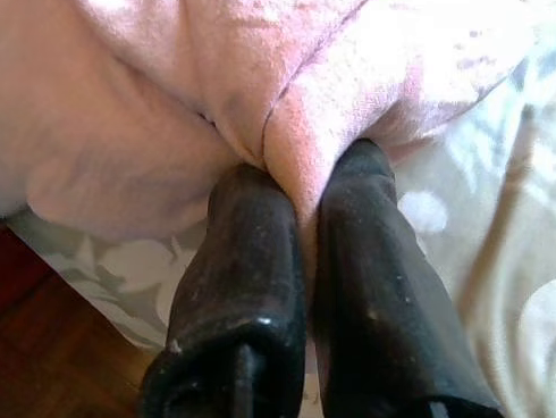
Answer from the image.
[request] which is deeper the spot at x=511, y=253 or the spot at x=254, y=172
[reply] The spot at x=511, y=253
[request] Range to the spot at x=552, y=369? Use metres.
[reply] 0.180m
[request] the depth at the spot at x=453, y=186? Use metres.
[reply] 0.185m
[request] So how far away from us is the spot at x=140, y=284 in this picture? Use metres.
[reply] 0.187m
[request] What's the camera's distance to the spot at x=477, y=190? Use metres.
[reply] 0.198m
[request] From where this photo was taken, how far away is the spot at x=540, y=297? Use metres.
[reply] 0.188m
